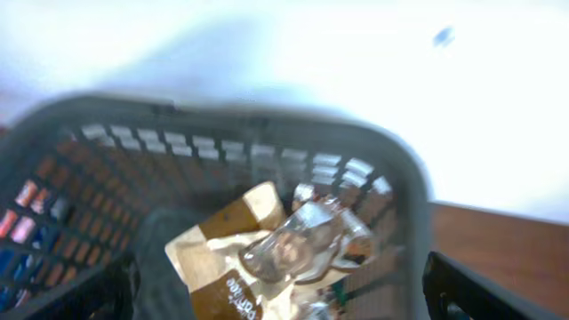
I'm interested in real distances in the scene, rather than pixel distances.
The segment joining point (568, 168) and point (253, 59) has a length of 438 mm.
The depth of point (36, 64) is 469 mm.
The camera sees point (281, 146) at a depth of 322 mm.
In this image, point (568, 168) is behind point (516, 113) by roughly 57 mm.
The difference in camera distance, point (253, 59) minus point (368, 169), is 46 mm.
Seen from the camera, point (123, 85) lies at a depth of 462 mm.
